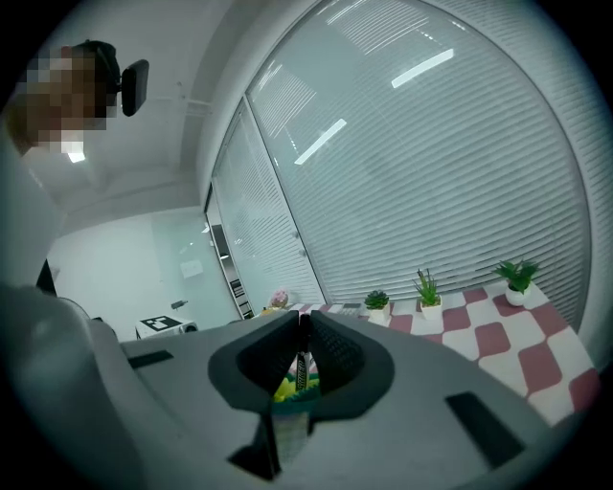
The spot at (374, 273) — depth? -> 0.503 meters
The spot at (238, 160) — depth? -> 0.992 meters
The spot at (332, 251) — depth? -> 0.610 meters
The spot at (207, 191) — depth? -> 1.736 meters
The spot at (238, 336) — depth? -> 0.064 meters
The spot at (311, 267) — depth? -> 0.681 meters
